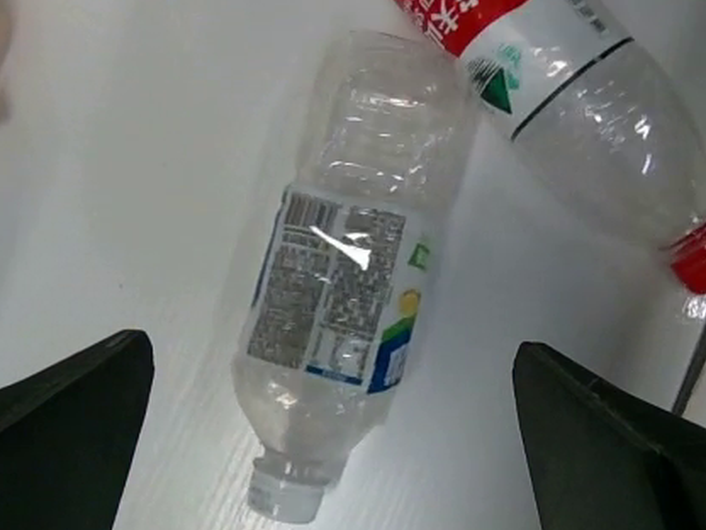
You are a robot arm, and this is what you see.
* **pixel column 323, row 418 depth (from camera):** 0.252 m
* **camera depth of pixel column 667, row 427:** 0.092 m
* **distance from pixel column 667, row 427 to pixel column 182, row 333:** 0.255 m
* **pixel column 182, row 333 to pixel column 438, row 2 depth separation:** 0.043 m
* **Distance (pixel column 661, row 321, pixel column 679, row 197):** 0.058 m
* **pixel column 661, row 321 camera depth:** 0.300 m
* **farther item, pixel column 114, row 374 vs pixel column 679, row 197:** pixel column 679, row 197
* **real distance pixel column 323, row 418 to pixel column 114, row 374:** 0.133 m
